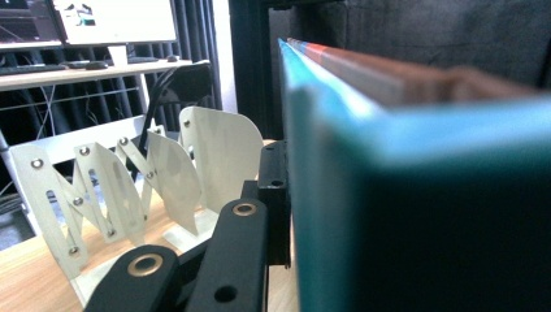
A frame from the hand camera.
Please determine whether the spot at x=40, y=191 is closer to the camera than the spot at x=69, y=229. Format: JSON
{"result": true}
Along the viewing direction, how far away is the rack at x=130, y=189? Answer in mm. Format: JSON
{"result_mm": 284}
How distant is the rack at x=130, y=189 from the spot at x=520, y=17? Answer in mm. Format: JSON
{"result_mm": 1235}
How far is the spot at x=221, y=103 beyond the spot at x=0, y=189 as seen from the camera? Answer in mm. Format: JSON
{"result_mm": 1055}
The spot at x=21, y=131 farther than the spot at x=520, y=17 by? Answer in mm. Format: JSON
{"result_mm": 616}
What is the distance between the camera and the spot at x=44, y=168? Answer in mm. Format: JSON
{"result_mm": 290}
